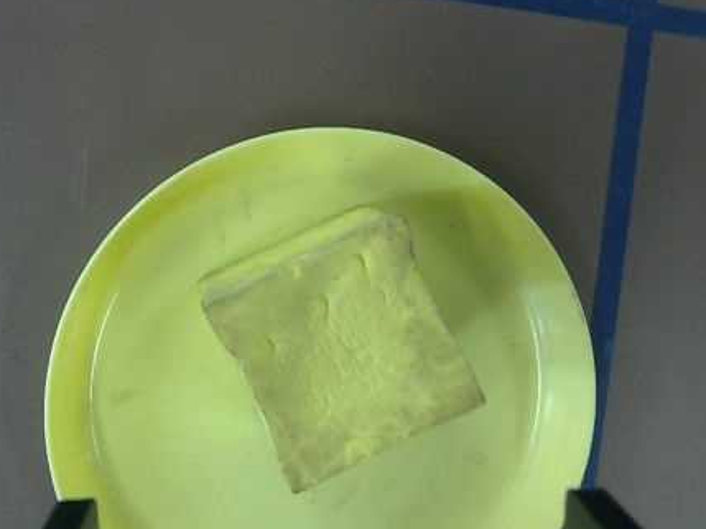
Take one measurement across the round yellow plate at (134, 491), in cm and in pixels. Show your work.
True size ≈ 18.5 cm
Edges: (48, 375), (593, 375)
Size in the image = 593 − 48 = 545 px
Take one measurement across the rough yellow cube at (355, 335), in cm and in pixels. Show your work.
True size ≈ 5.6 cm
Edges: (249, 388), (431, 299)
Size in the image = √((431 − 249)² + (388 − 299)²) = 203 px
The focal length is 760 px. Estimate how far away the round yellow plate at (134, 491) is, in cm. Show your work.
Depth = focal length × true size / size in the image = 760 × 18.5 / 545 = 25.8 cm
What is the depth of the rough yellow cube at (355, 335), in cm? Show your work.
Depth = focal length × true size / size in the image = 760 × 5.6 / 203 = 21.0 cm
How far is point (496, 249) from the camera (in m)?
0.265
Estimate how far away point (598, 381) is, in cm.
28.2
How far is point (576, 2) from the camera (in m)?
0.272
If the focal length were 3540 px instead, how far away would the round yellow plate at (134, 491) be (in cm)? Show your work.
Depth = focal length × true size / size in the image = 3540 × 18.5 / 545 = 120.2 cm
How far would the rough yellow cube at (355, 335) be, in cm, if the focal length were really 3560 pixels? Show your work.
Depth = focal length × true size / size in the image = 3560 × 5.6 / 203 = 98.2 cm
